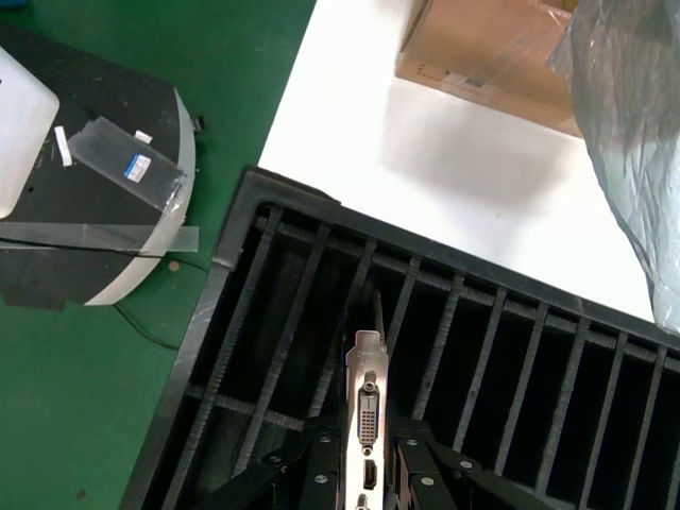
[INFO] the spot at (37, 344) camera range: 1052 mm.
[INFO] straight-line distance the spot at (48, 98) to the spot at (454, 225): 845 mm.
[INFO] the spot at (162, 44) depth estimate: 1152 mm.
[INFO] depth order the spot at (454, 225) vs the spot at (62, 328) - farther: The spot at (62, 328).
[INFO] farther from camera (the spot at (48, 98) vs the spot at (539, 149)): The spot at (48, 98).
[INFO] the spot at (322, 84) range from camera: 476 mm.
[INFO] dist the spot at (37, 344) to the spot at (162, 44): 871 mm.
